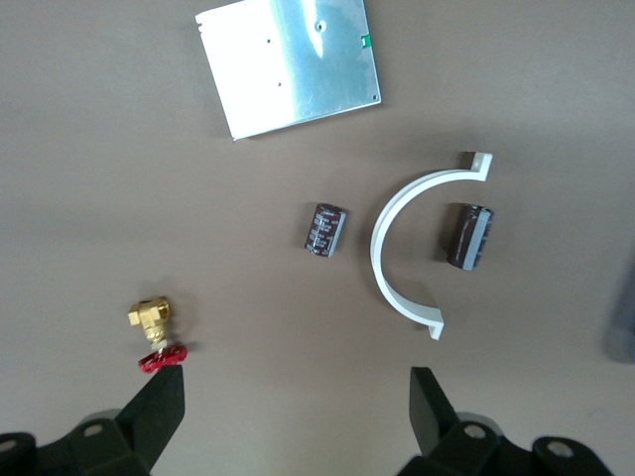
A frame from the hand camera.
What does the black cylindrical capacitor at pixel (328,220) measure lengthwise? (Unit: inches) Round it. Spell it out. Two inches
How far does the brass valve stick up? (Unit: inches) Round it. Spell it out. One inch
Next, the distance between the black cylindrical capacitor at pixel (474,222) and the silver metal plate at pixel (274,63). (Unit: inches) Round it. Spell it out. Nine inches
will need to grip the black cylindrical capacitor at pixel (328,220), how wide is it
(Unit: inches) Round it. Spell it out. One inch
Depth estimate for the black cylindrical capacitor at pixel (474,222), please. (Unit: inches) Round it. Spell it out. Fourteen inches
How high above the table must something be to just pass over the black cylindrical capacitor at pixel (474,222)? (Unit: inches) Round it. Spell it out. One inch
